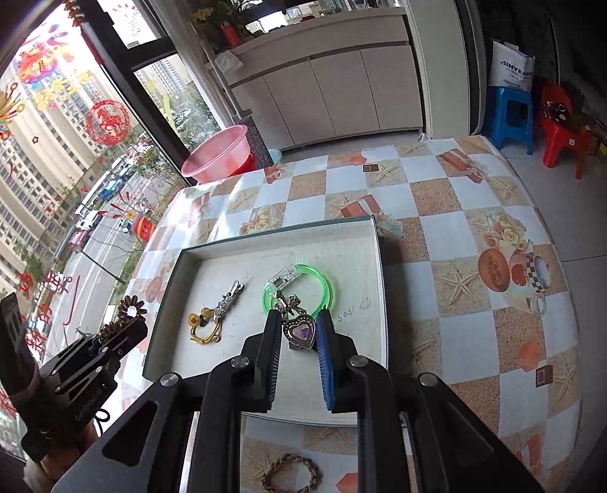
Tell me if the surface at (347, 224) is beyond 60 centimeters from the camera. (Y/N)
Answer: N.
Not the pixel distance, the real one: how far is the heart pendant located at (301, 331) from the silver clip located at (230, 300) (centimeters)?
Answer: 17.8
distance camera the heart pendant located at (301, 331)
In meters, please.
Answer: 0.126
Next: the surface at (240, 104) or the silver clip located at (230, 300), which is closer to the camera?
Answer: silver clip located at (230, 300)
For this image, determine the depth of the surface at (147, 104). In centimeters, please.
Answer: 78.8
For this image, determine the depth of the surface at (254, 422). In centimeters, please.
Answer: 19.6
